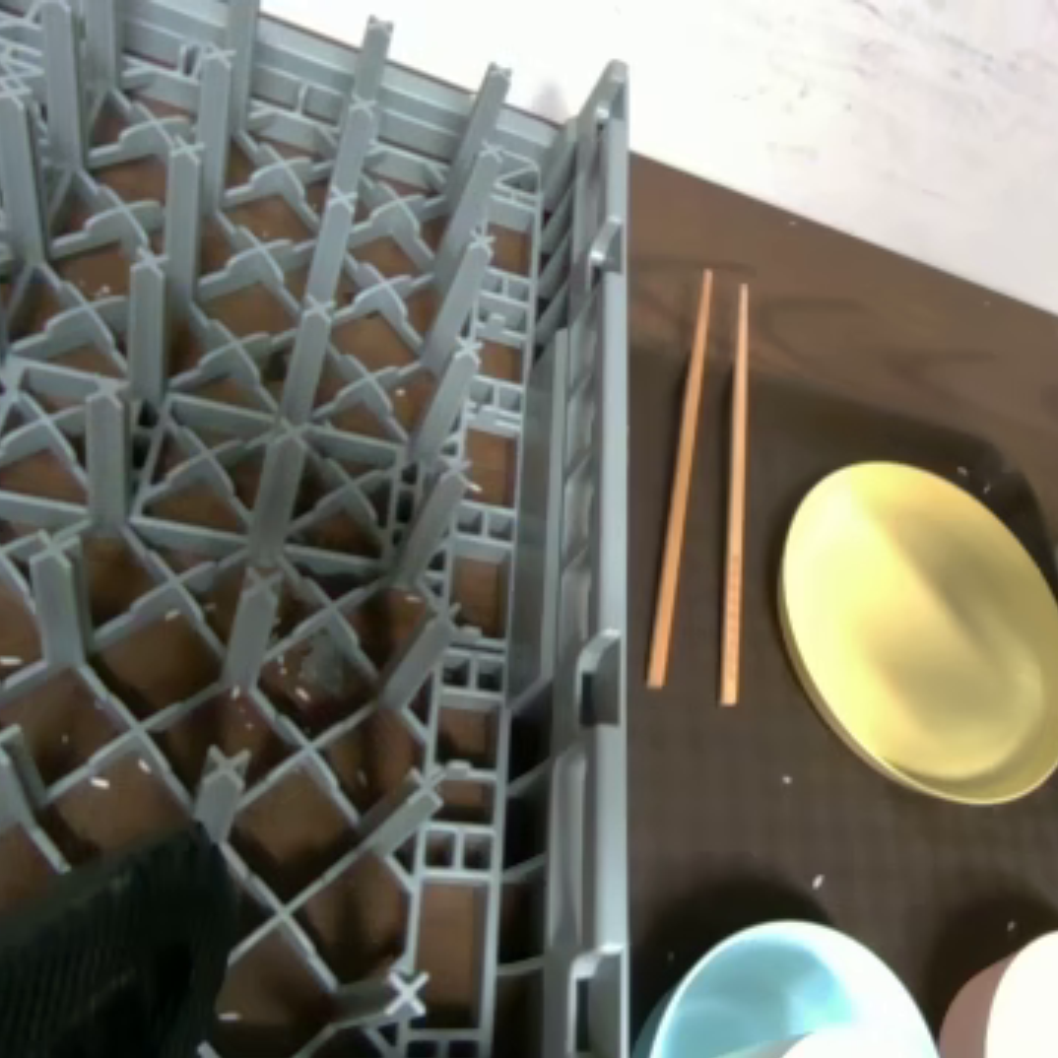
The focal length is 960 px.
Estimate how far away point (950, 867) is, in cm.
44.7
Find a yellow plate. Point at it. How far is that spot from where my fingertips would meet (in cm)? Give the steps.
Where the fingertips would meet: at (659, 873), depth ≈ 9.5 cm
Yellow plate: at (920, 619), depth ≈ 50.7 cm
Forward = object depth - fingertip depth = 50.7 - 9.5 = 41.2 cm
Right of the fingertips ≈ 13.3 cm
Down from the fingertips ≈ 1.2 cm
Straight-line distance = sqrt(forward^2 + right^2 + down^2) = sqrt(41.2^2 + 13.3^2 + 1.2^2) = 43.3 cm
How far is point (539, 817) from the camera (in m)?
0.336
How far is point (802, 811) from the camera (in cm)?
42.4
